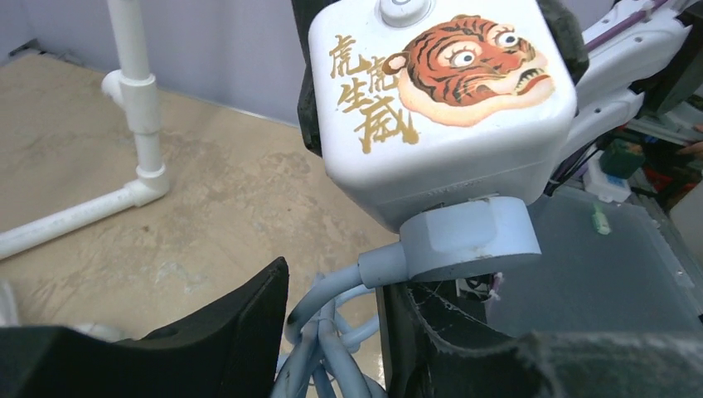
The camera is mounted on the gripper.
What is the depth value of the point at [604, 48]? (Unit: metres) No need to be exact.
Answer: Around 0.31 m.
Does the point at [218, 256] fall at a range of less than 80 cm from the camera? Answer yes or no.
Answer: Yes
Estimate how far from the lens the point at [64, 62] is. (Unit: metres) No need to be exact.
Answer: It's roughly 0.63 m from the lens.
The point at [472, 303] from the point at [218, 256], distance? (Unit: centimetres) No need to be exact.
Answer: Somewhere around 34 cm.
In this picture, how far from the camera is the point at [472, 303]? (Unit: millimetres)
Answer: The camera is 484 mm from the point at [472, 303].
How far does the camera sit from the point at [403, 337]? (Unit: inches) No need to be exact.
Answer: Somewhere near 4 in.
